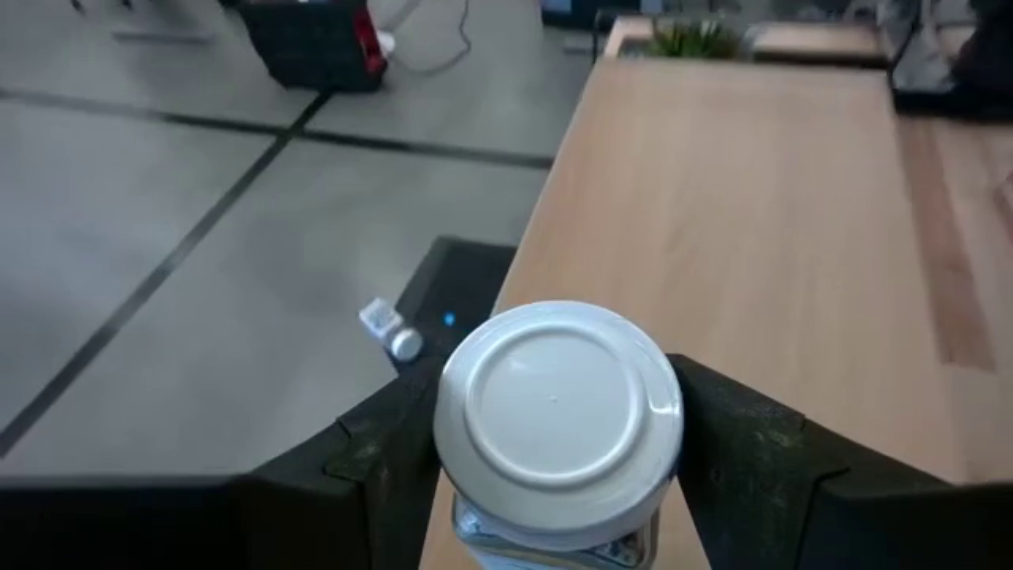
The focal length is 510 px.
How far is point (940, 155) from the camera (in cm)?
49.0
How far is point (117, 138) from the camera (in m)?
2.397
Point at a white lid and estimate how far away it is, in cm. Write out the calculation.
Pixel: (557, 421)
Opposite edges: (438, 404), (680, 445)
Span in pixels = √((680 − 438)² + (445 − 404)²) = 245 px
Physical span ≈ 4.0 cm
Distance = focal length × physical span / span in pixels = 510 × 4.0 / 245 = 8.3 cm
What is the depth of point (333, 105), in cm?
240.9
